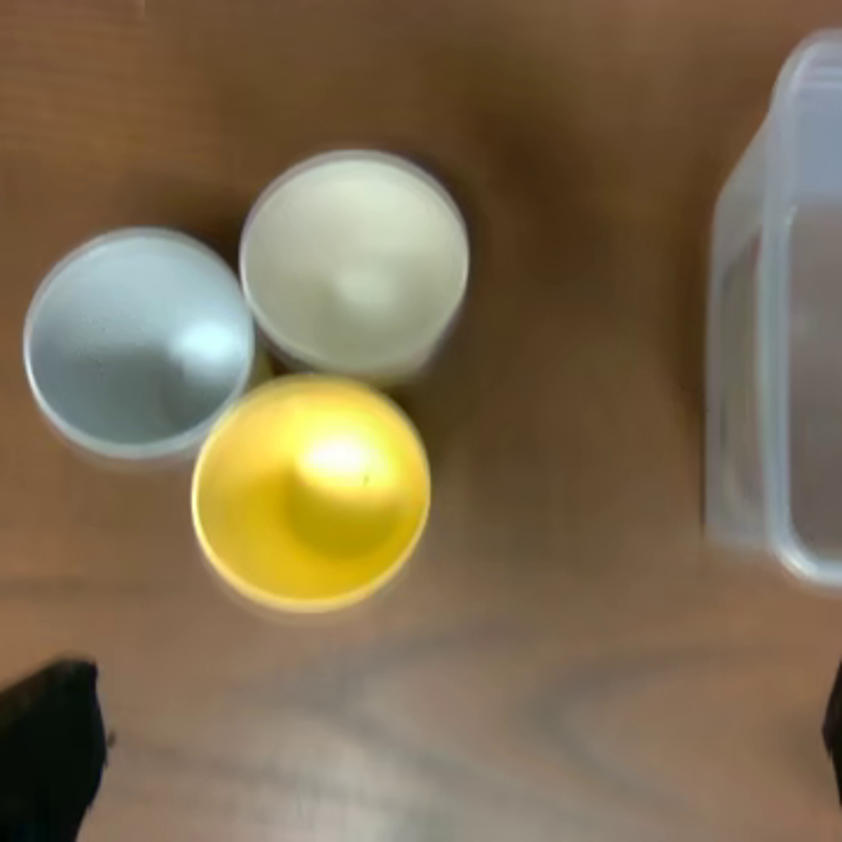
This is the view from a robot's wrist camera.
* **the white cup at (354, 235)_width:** 7.6 cm
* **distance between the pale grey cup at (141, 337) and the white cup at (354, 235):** 10.0 cm
